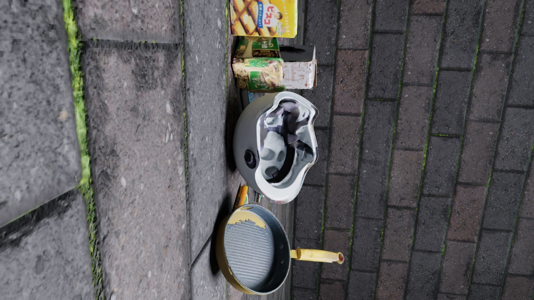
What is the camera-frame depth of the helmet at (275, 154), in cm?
91.9
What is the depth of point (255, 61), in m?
0.837
